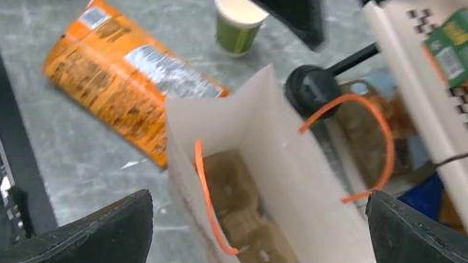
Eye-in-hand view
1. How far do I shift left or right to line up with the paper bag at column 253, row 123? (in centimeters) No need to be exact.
It's 2 cm left.
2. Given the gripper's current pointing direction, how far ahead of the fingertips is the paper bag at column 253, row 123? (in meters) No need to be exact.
0.23 m forward.
